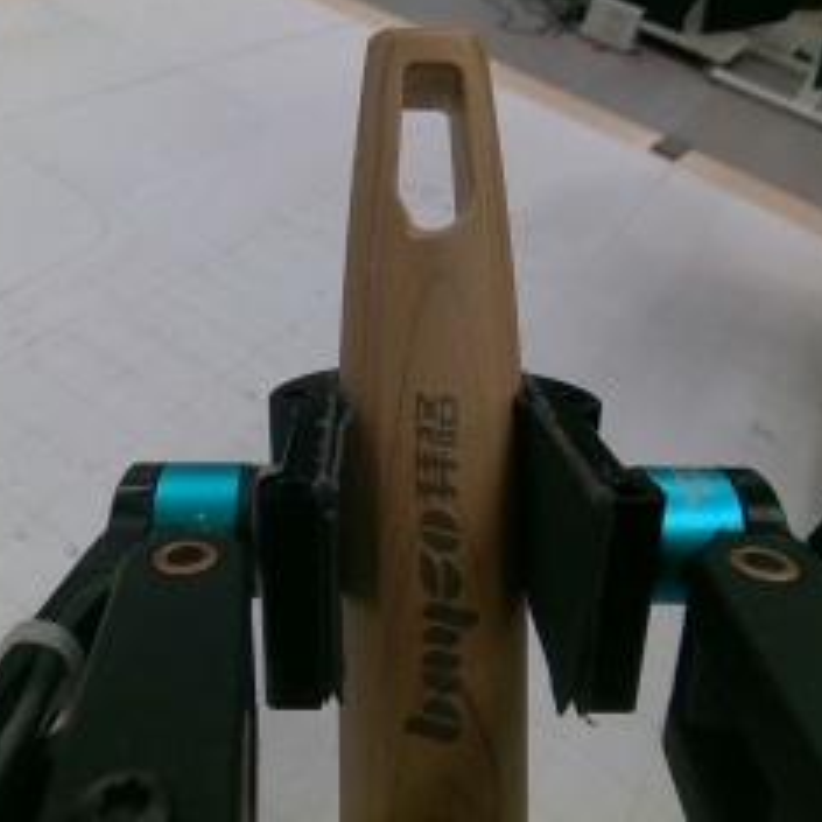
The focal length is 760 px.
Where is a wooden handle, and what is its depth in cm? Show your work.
Position in the image: (431, 736)
Endpoints: (355, 426), (512, 426)
Size in the image = 512 - 355 = 157 px
Actual size ~ 1.7 cm
Depth = focal length * actual size / size in the image = 760 * 1.7 / 157 = 8.2 cm
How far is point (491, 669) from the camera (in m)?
0.082
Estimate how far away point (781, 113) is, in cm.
282.7
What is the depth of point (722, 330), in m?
0.357
